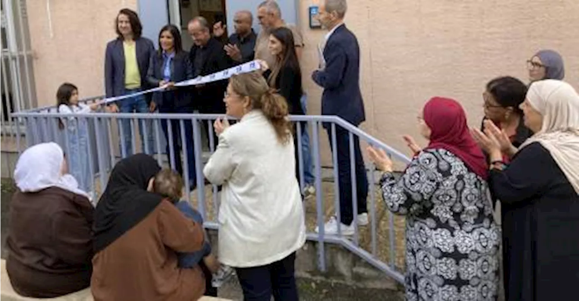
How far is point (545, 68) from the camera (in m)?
4.484
